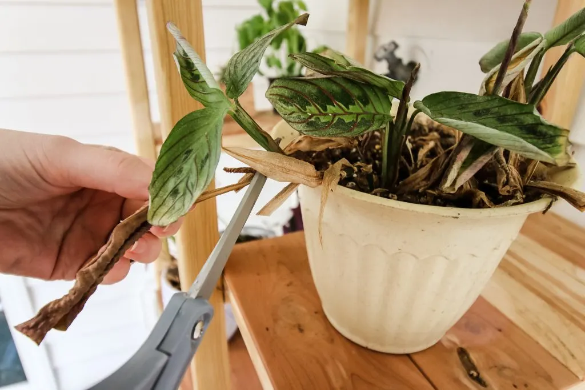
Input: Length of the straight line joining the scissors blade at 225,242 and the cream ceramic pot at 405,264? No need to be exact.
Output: around 11 centimetres
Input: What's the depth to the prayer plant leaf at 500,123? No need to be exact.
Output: around 28 centimetres
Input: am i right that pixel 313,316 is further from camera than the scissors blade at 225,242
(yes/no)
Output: yes
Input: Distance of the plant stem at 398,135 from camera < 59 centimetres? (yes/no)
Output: yes
